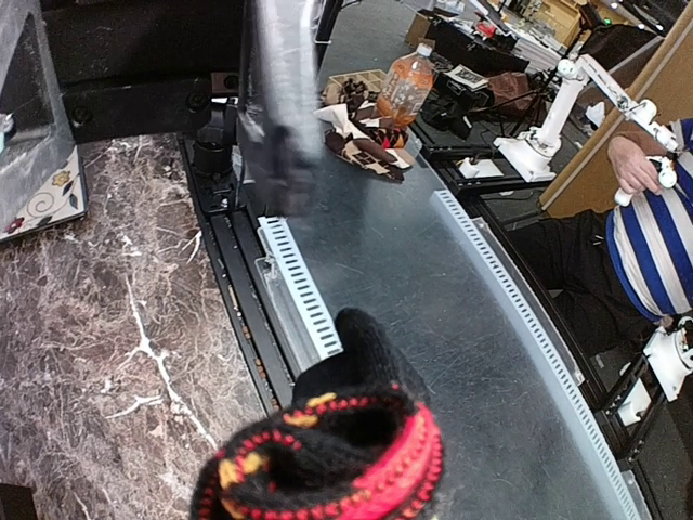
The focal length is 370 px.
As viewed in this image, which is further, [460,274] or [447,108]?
[447,108]

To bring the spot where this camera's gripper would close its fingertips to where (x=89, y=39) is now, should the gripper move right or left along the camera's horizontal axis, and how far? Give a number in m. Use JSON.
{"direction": "left", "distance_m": 0.076}

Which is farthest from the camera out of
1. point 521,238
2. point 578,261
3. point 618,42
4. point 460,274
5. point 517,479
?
point 618,42

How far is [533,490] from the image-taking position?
1.357 feet

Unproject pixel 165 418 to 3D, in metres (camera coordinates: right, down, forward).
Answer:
(-0.191, 0.173, 0.356)

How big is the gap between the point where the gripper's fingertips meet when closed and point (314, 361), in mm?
364

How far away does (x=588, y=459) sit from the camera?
46.4 cm

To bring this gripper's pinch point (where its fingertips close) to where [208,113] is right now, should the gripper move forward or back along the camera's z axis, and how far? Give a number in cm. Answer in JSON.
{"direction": "forward", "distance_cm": 2.0}

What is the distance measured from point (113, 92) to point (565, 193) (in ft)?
8.256

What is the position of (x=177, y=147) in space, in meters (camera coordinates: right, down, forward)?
(-0.284, -0.201, 0.595)

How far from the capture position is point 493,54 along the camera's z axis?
2.804 meters

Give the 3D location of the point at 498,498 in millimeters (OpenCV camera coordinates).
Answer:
(216, 318, 396)

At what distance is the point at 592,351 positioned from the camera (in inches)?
31.03

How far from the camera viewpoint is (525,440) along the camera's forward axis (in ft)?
1.506

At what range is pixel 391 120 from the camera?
2.499ft

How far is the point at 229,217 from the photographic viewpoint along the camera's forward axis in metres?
0.540

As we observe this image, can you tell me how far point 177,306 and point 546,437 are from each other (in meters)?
0.570

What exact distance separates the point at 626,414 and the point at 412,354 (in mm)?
497

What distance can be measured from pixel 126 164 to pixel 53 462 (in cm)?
46.4

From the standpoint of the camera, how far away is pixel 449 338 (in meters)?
0.528

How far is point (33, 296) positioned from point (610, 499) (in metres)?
0.942

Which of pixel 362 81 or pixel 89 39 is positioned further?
pixel 362 81

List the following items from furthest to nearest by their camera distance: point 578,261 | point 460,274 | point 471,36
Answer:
point 471,36
point 578,261
point 460,274

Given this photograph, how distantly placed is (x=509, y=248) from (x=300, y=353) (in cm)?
48.7

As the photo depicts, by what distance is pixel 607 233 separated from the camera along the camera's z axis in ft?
2.687

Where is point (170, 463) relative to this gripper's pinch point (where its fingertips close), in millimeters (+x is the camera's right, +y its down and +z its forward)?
(-181, 161, 237)

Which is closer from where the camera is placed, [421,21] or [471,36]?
[471,36]
